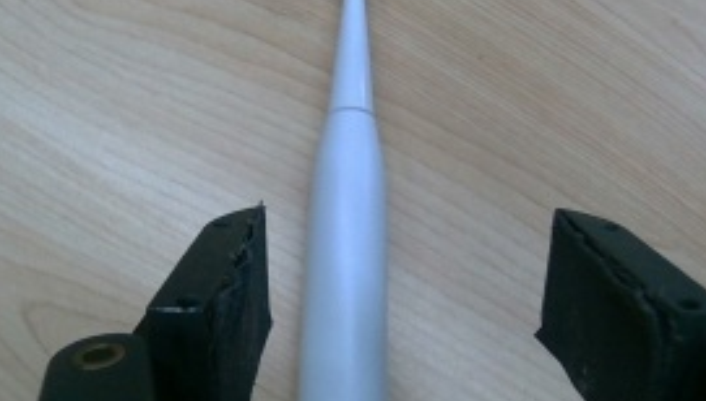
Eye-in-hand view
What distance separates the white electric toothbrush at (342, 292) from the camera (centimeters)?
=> About 16.3 centimeters from the camera.
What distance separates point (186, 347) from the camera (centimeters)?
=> About 7.0 centimeters from the camera.
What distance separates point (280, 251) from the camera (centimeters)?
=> About 18.3 centimeters from the camera.
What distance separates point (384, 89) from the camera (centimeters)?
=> About 20.8 centimeters from the camera.
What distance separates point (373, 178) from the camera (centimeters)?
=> About 17.7 centimeters from the camera.
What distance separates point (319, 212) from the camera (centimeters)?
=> About 17.4 centimeters from the camera.
